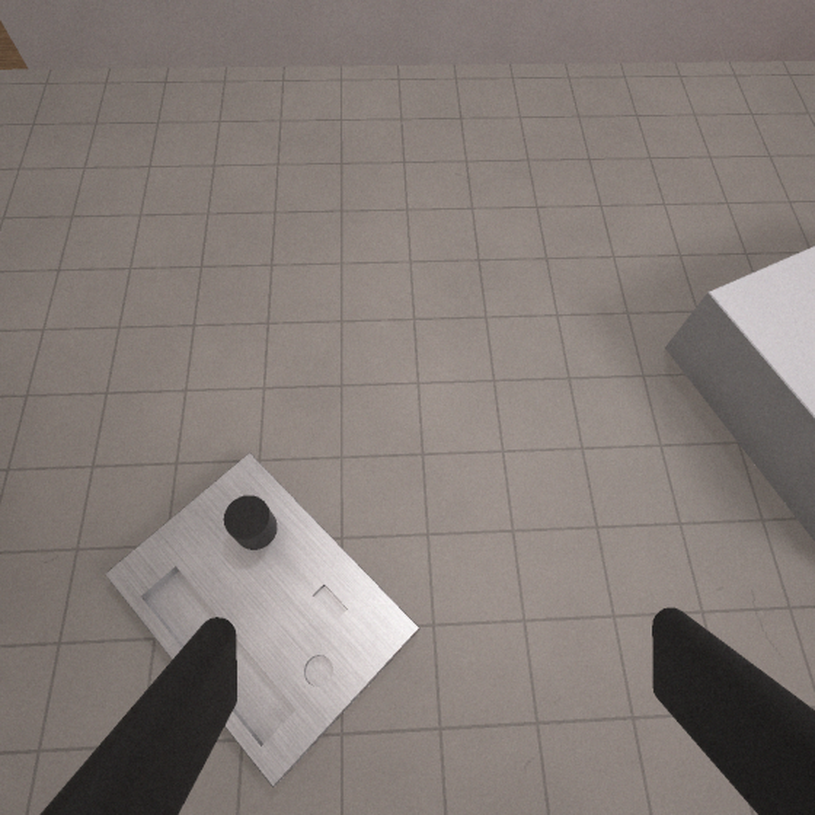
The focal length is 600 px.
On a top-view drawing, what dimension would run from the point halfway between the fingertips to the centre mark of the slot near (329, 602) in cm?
4.5

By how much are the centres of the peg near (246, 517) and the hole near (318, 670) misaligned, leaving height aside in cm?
6.0

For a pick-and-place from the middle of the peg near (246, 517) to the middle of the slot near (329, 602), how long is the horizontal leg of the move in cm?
4.3

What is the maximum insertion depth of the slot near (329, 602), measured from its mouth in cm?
0.4

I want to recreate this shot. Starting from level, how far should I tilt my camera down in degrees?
64

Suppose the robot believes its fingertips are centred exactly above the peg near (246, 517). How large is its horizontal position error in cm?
8.7

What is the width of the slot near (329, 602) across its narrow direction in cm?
0.6

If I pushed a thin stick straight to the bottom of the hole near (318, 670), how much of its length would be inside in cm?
0.5

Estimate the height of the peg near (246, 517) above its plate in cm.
1.8

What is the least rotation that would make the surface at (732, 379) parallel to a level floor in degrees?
90

